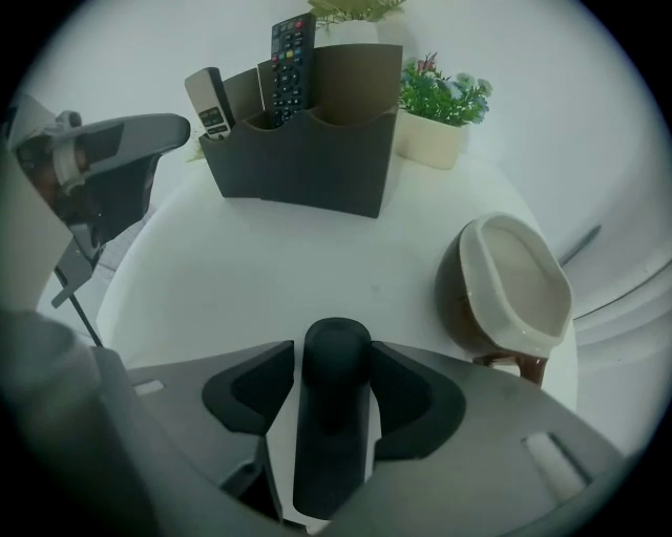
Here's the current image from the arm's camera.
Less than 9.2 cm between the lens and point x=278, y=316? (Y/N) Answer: N.
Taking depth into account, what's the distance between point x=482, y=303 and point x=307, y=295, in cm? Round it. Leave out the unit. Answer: 12
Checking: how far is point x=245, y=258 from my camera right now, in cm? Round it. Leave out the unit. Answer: 15
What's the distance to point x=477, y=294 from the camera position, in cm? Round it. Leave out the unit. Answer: 6
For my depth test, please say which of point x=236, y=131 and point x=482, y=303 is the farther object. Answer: point x=236, y=131
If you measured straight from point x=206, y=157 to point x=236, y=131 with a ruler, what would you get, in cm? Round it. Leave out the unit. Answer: 8
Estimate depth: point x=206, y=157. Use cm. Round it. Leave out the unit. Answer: 16
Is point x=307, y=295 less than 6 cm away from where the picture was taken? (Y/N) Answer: N.
